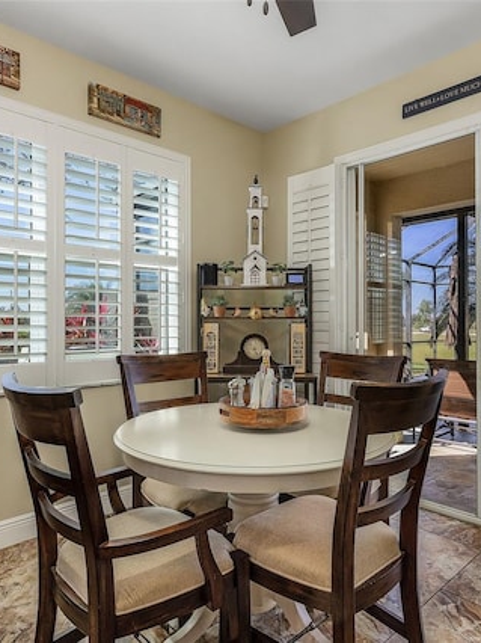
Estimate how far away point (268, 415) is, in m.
1.77
